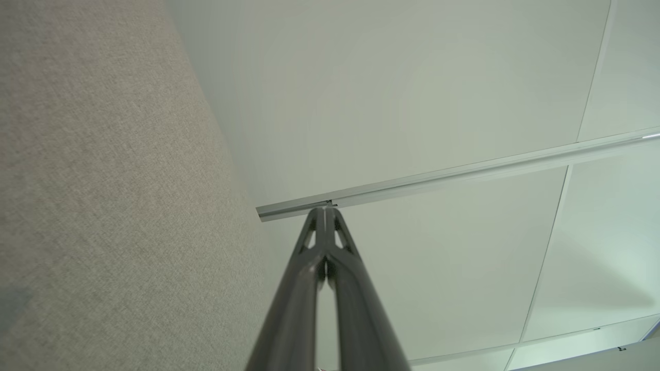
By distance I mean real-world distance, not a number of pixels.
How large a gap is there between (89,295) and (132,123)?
12.8 centimetres

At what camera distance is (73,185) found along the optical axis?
0.146 metres

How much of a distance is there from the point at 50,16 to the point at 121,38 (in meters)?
0.061

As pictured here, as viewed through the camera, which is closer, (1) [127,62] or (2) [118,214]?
(2) [118,214]

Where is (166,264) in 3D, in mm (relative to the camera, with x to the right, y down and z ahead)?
(-132, 70, 206)

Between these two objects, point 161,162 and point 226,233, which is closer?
point 161,162

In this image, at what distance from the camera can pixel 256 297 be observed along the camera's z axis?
0.357 m

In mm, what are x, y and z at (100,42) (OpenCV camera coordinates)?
(-172, -104, 184)

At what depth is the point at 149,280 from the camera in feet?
0.614

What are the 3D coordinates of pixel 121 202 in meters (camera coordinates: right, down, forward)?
(-0.145, 0.017, 0.176)

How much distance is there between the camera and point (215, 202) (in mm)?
302

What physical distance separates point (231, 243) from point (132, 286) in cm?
14.6

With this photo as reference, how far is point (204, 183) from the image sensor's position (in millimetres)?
288

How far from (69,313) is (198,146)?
0.196m

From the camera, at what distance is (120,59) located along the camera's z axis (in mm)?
202

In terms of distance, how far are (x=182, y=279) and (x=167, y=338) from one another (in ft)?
0.150

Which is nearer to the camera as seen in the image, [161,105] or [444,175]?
[161,105]

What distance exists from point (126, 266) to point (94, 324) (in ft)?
0.125

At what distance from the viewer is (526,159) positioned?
661 mm

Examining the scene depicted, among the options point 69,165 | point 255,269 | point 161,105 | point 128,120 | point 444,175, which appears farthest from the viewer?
point 444,175

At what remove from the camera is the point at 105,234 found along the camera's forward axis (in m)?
0.160

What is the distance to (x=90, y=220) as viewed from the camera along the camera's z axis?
6.00 inches

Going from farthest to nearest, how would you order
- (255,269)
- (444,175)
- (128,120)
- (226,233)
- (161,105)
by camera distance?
(444,175) → (255,269) → (226,233) → (161,105) → (128,120)
